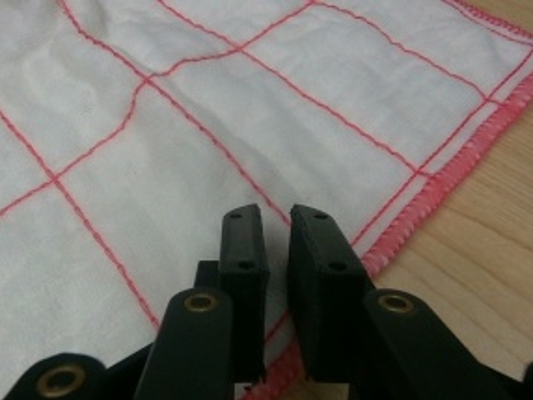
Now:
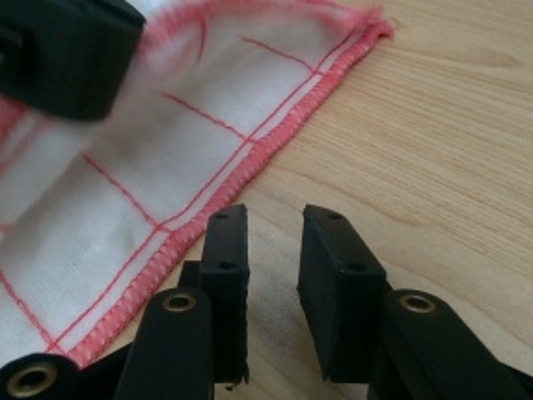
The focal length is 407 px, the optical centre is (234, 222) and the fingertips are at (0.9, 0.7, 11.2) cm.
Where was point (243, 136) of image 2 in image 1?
[412, 167]
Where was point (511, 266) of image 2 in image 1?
out of view
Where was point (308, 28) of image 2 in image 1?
[477, 45]
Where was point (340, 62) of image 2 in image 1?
[520, 92]
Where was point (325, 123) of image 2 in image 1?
[507, 166]
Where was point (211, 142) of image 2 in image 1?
[375, 169]
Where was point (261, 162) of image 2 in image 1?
[438, 202]
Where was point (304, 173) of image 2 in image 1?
[489, 225]
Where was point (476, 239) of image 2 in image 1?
out of view
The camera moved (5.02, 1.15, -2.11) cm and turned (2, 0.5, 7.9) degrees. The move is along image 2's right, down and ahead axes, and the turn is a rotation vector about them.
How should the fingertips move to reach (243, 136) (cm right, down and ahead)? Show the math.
Match in image 1: (412, 167)
Lens distortion: small
Without the rotation = (412, 167) rotated by (-2, -0.5, -7.9) degrees = (399, 158)
Shift in x = 399 - 243 = 156 px
Pixels from centre = 399 - 234 = 165 px
Depth = (focal length · move right - pixels from centre · move ahead) / shift = (407 · 5.02 - 165 · (-2.11)) / 156 = (2043.14 - (-348.15)) / 156 = 2391.29 / 156 = 15.3 cm
Right of the camera = (x - centre x) · depth / focal length = (243 - 234) · 15.3 / 407 = 0.3 cm
Down from the camera = (y - centre y) · depth / focal length = (136 - 222) · 15.3 / 407 = -3.2 cm
From the fingertips = (right, down, depth) - fingertips = (0.3, -3.2, 15.3) - (0.9, 0.7, 11.2) = (-0.6, -3.9, 4.1) cm
If I closed now, would that point be between the fingertips? no
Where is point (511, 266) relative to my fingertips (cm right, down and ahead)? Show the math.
Match in image 1: out of view, so can't triangulate
Estimated depth ≈ 11.9 cm
Right of the camera = (x - centre x) · depth / focal length = (511 - 234) · 11.9 / 407 = 8.1 cm
Down from the camera = (y - centre y) · depth / focal length = (266 - 222) · 11.9 / 407 = 1.3 cm
From the fingertips = (right, down, depth) - fingertips = (8.1, 1.3, 11.9) - (0.9, 0.7, 11.2) = (7.2, 0.6, 0.7) cm
If I closed now, would that point be between the fingertips? no
